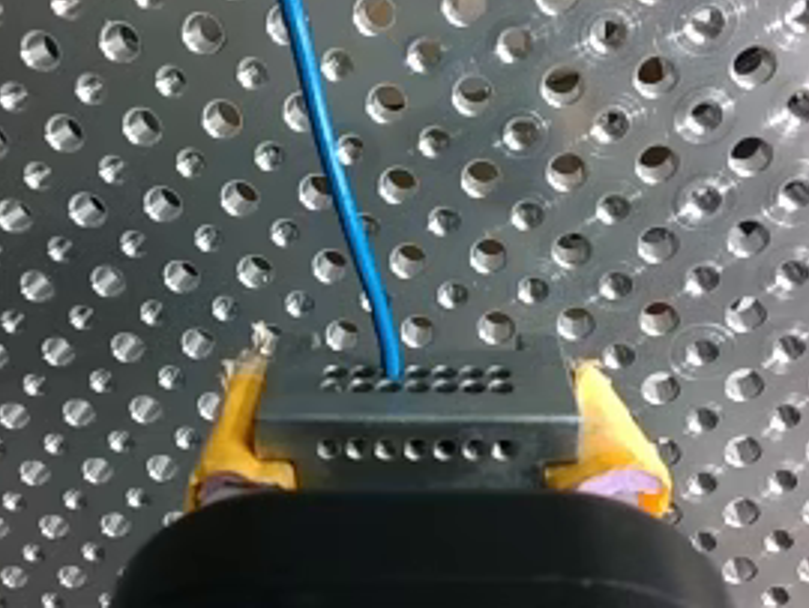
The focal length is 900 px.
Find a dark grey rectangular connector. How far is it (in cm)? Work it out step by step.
Pixel: (462, 426)
Opposite edges: (259, 413), (576, 413)
Span in pixels = 576 − 259 = 317 px
True span ≈ 4.0 cm
Depth = focal length × true span / span in pixels = 900 × 4.0 / 317 = 11.4 cm
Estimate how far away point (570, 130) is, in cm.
20.6
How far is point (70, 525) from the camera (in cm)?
27.7
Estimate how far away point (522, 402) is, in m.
0.115
